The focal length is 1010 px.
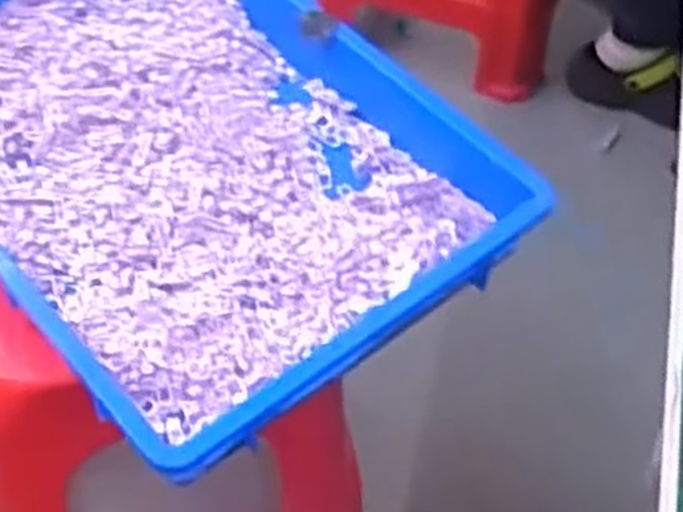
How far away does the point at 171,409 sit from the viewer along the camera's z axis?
2.311ft

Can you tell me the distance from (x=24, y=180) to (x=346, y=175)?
0.264m

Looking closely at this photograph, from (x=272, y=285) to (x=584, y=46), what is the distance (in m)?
0.898

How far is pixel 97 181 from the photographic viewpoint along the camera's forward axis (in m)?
0.812

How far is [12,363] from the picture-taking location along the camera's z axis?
0.735m

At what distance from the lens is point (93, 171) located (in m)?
0.817

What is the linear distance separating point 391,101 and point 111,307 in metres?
0.297

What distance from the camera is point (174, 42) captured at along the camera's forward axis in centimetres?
90.9

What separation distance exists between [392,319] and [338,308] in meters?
0.059

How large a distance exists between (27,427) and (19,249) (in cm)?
14.3

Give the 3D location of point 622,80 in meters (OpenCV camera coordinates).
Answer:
(0.380, -0.243, 1.465)

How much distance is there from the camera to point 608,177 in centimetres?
140.0

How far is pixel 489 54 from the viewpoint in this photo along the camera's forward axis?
1549 mm

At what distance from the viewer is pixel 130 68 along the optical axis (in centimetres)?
87.4

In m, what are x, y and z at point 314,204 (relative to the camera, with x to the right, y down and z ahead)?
(-0.026, -0.041, 0.815)

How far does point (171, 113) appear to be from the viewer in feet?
2.773

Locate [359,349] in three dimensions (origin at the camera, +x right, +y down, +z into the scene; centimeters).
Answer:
(0.9, 6.5, 70.2)
